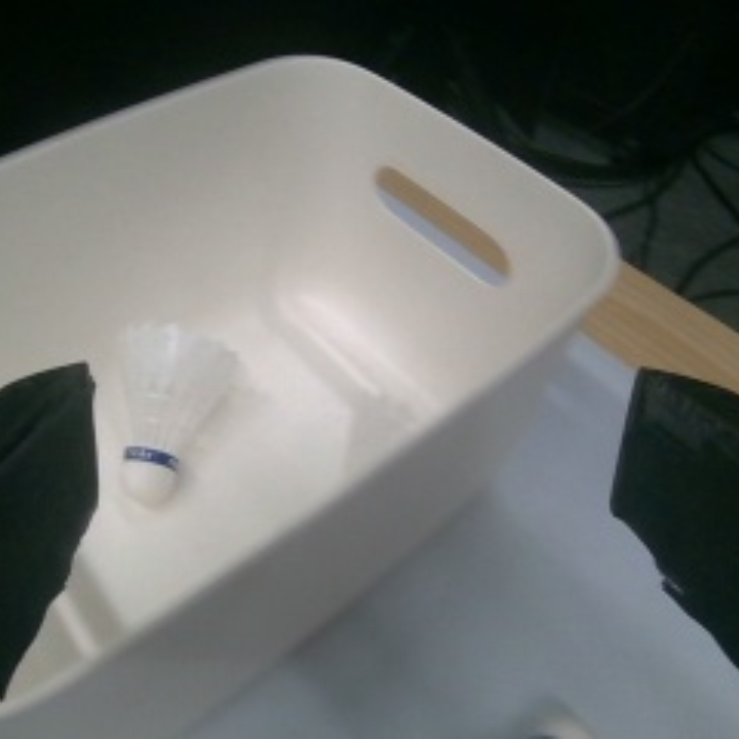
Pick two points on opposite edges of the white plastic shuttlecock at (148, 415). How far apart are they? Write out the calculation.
True size ≈ 8.0 cm
Endpoints: (124, 464), (190, 332)
Apparent size = √((190 - 124)² + (464 - 332)²) = 148 px
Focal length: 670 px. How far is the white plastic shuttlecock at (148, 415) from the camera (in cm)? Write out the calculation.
Depth = focal length × true size / apparent size = 670 × 8.0 / 148 = 36.2 cm
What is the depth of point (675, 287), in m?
1.30
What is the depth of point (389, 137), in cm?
30.1
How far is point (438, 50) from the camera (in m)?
1.39
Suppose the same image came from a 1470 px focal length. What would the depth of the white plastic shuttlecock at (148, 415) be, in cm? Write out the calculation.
Depth = focal length × true size / apparent size = 1470 × 8.0 / 148 = 79.5 cm
